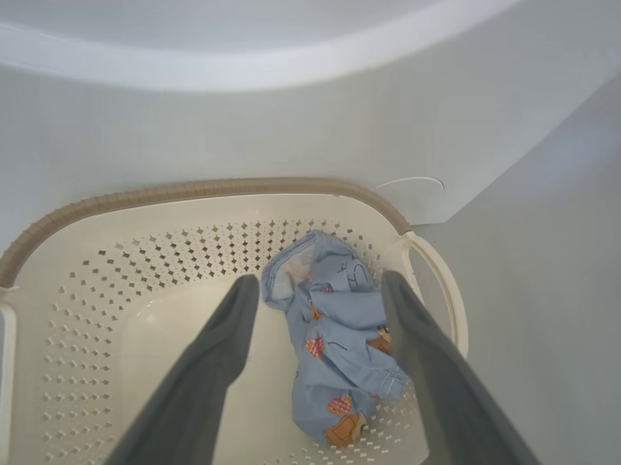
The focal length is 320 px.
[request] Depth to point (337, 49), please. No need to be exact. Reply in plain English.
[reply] I'd say 173 mm.
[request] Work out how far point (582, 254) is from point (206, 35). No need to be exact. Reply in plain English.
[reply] 535 mm
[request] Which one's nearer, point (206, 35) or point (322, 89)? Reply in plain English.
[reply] Point (206, 35), it seems.
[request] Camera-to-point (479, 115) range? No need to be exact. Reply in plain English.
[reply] Close to 236 mm.
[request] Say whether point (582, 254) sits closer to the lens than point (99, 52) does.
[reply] no
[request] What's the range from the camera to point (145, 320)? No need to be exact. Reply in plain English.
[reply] The camera is 321 mm from point (145, 320).
